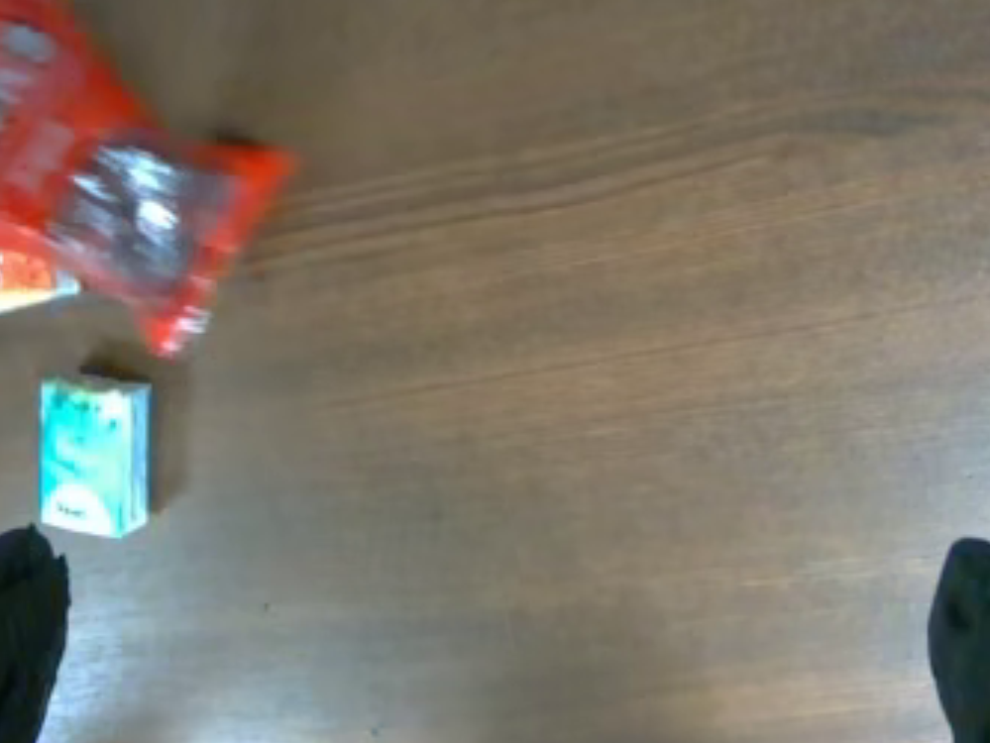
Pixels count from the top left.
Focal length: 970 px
Prompt: Relative to my fingertips, how far to the side is the red bag at 69,188? In millimetres, please. A rough figure will do. Return JSON. Use signs: + is left.
Response: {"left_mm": 185}

Prompt: For this image, determine the depth of the red bag at 69,188. In millimetres, please. A rough figure will do. Return JSON.
Response: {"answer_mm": 414}

